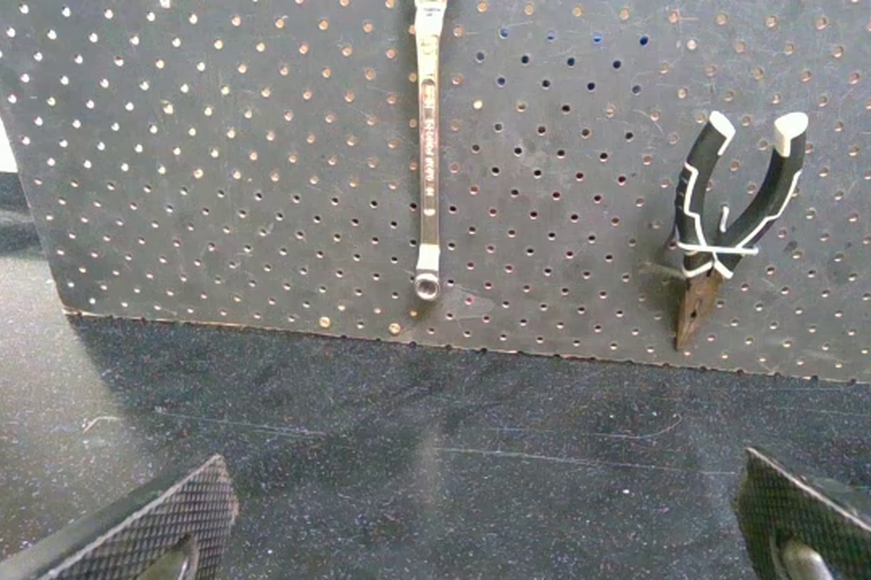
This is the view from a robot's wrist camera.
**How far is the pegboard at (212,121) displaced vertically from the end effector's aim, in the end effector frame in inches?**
Go 0.9 inches up.

